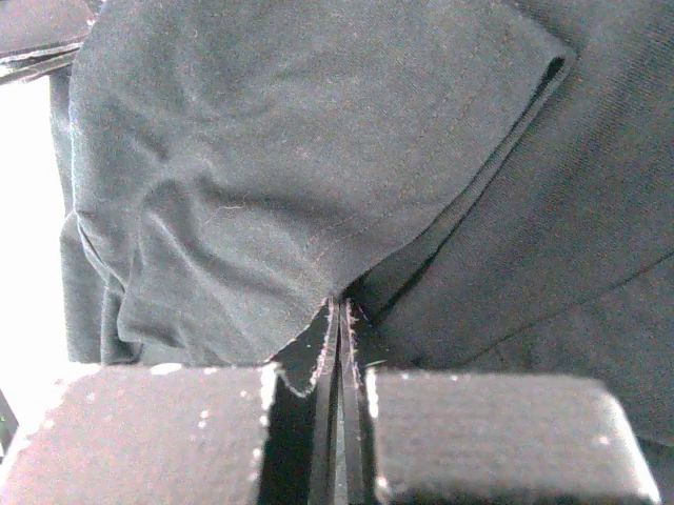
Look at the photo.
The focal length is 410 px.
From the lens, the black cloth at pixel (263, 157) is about 0.147 meters away.
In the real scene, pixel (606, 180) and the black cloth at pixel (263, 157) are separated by 0.105 meters, point to point.
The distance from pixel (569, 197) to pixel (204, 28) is 0.126 meters.
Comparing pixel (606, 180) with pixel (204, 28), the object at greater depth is pixel (204, 28).
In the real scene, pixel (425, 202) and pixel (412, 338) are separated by 0.046 meters, point to point.
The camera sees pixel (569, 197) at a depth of 0.108 meters.
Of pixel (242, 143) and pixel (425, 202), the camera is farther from pixel (242, 143).
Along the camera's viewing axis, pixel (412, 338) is 0.138 meters out.
